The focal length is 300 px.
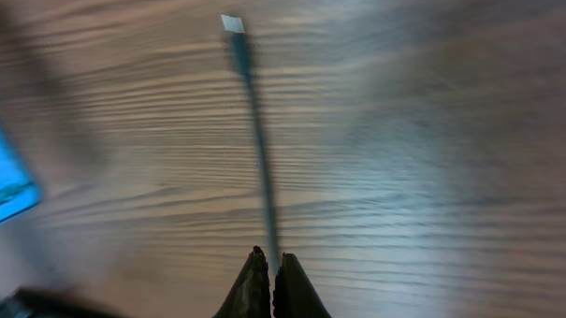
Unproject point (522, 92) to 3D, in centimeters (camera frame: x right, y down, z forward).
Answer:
(9.5, -2.7, 12.0)

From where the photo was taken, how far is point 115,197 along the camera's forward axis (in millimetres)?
260

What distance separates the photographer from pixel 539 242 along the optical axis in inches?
5.78

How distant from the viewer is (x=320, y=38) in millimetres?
137

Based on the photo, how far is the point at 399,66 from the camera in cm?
13.1

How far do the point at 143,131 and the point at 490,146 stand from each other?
20.2cm

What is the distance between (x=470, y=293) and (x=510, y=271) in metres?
0.03

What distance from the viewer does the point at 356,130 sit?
15.2 cm

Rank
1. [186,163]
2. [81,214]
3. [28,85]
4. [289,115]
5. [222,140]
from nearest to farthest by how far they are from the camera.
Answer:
[289,115], [222,140], [186,163], [28,85], [81,214]

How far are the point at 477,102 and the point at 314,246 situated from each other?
0.13 meters

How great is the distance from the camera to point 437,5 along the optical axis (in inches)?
4.57

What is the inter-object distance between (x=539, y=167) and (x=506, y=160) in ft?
0.04

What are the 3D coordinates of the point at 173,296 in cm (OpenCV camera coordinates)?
(-11.2, 14.0, 30.9)

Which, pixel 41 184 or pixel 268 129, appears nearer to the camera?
pixel 268 129

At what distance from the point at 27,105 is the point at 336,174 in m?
0.25

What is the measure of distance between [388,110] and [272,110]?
0.194ft

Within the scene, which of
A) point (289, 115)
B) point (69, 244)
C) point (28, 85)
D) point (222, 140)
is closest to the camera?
point (289, 115)

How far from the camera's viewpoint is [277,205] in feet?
0.64

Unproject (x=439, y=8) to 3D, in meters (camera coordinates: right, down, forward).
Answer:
(0.060, -0.058, 0.116)

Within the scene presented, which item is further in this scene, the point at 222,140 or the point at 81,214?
the point at 81,214

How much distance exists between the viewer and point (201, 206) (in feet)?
0.73

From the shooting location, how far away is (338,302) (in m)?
0.22

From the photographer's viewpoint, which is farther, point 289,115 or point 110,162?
point 110,162
